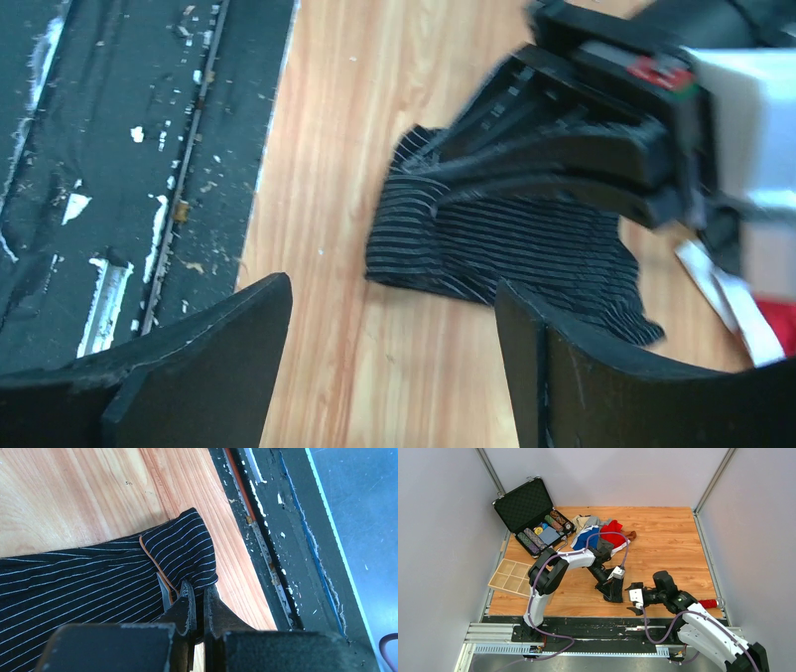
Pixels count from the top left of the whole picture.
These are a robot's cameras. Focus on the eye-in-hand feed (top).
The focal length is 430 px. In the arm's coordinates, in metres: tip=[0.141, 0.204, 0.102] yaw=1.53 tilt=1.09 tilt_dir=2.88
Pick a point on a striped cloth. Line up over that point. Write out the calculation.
Striped cloth: pixel (509, 244)
Spot straight below the gripper: (335, 295)
Error right in the image: about 0.108 m
Error up in the image: about 0.032 m
Image right, in the arm's axes = (cos(yaw), sin(yaw)) = (cos(1.53), sin(1.53)) = (0.041, 0.999)
Image up, in the arm's axes = (-sin(yaw), cos(yaw)) = (-0.999, 0.041)
Move = error right * image right + error up * image up = 0.108 * (0.041, 0.999) + 0.032 * (-0.999, 0.041) = (-0.028, 0.109) m
New position = tip + move = (0.141, 0.204) + (-0.028, 0.109) = (0.113, 0.313) m
Length of the move = sqrt((-0.028)^2 + 0.109^2) = 0.113 m
Lined up already (within 0.02 m)? 0.113 >= 0.02, so no
